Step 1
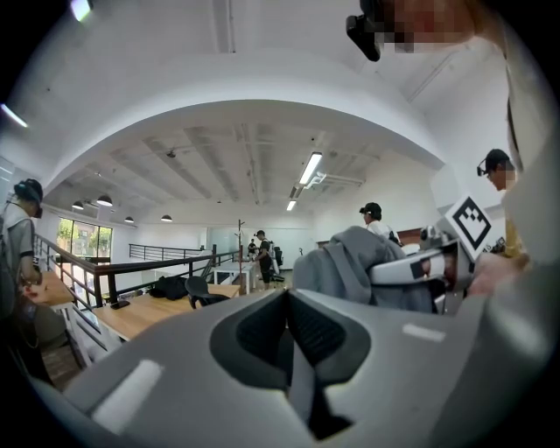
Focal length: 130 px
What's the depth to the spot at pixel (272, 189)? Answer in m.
Roughly 5.47 meters

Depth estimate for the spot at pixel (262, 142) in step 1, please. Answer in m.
Roughly 2.27 meters

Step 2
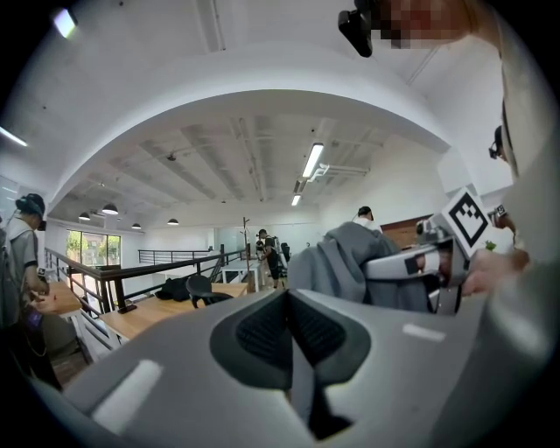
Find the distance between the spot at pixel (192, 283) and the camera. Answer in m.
Roughly 0.50 meters

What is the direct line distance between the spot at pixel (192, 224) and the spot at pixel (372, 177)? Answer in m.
Roughly 8.33 meters

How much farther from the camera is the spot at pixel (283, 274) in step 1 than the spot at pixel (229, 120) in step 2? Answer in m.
3.71 meters

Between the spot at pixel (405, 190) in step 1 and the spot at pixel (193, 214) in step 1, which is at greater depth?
The spot at pixel (193, 214) in step 1

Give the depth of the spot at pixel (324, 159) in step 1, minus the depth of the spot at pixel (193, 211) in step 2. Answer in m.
-3.40 meters

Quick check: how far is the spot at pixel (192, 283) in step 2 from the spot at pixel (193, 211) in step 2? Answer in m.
Roughly 7.76 meters

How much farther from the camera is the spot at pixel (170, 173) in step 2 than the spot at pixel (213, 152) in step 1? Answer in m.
0.56 meters

